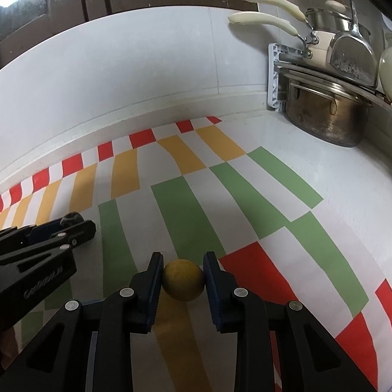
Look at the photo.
The distance of the yellow round fruit seen at (183, 279) from the spot at (149, 274) is about 0.020 m.
From where the picture was taken, the yellow round fruit seen at (183, 279) is about 0.095 m away.
The steel pot seen at (328, 118) has a depth from the camera of 0.249 m.
Between the dark fruit seen at (71, 217) and the spot at (175, 296), the one lying at greater depth is the dark fruit seen at (71, 217).
Seen from the camera, of the spot at (29, 174) and the spot at (111, 255) the further one is the spot at (29, 174).
The camera sees the spot at (149, 274) at a depth of 0.086 m.
The distance from the camera to the spot at (78, 187) is 0.231 m.
A straight line from the spot at (175, 296) to the dark fruit seen at (71, 217) would be 0.125 m long.
